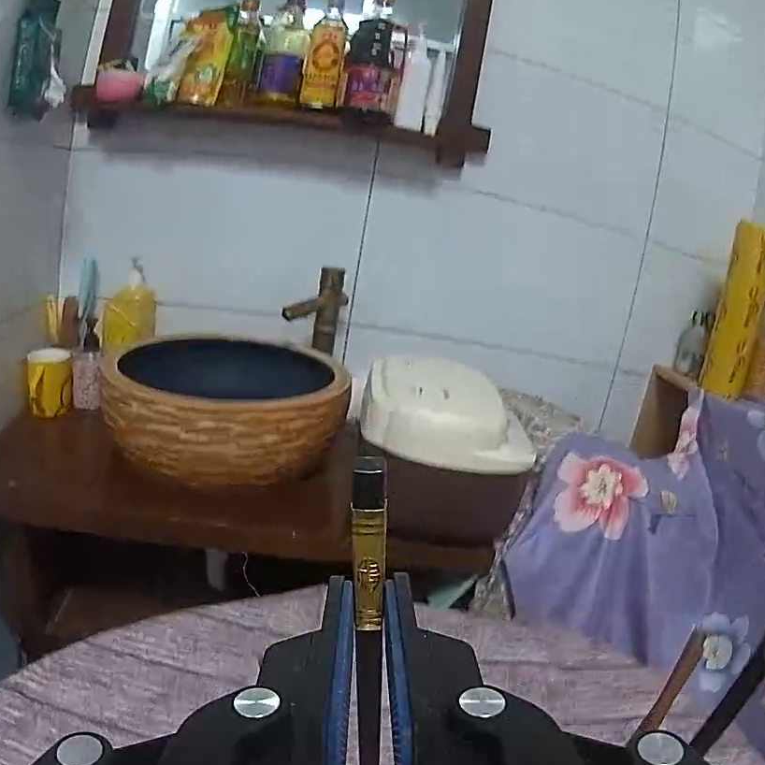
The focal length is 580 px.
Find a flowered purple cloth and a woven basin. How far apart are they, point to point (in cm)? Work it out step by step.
Flowered purple cloth: at (629, 551), depth ≈ 73.4 cm
Woven basin: at (193, 407), depth ≈ 66.9 cm
Offset in the image plane ≈ 60.7 cm
Depth offset = 73.4 - 66.9 = 6.5 cm
Straight-line distance = √(offset in the image plane² + depth offset²) = √(60.7² + 6.5²) = 61.0 cm
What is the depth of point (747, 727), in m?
0.648
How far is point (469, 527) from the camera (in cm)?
72.9
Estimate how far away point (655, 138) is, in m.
0.976
